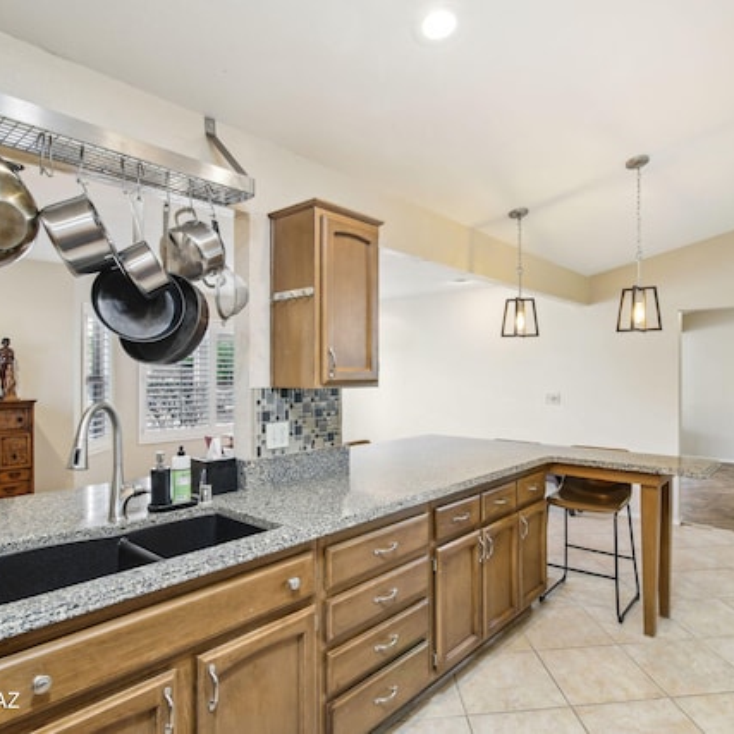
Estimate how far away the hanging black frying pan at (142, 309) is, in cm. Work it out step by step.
Endpoints: (91, 305), (183, 305)
True size ≈ 32.3 cm
Size in pixels = 183 - 91 = 92 px
Focal length ≈ 500 px
Depth = focal length × true size / size in pixels = 500 × 32.3 / 92 = 175.5 cm
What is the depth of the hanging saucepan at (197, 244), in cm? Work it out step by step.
Endpoints: (190, 206), (191, 281)
True size ≈ 27.4 cm
Size in pixels = √((191 - 190)² + (281 - 206)²) = 75 px
Depth = focal length × true size / size in pixels = 500 × 27.4 / 75 = 182.7 cm
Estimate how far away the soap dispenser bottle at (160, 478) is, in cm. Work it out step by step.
Endpoints: (160, 452), (158, 510)
True size ≈ 20.5 cm
Size in pixels = √((160 - 158)² + (510 - 452)²) = 58 px
Depth = focal length × true size / size in pixels = 500 × 20.5 / 58 = 176.7 cm
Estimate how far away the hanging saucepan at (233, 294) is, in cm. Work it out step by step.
Endpoints: (228, 268), (228, 320)
True size ≈ 20.9 cm
Size in pixels = 320 - 268 = 52 px
Depth = focal length × true size / size in pixels = 500 × 20.9 / 52 = 201.0 cm
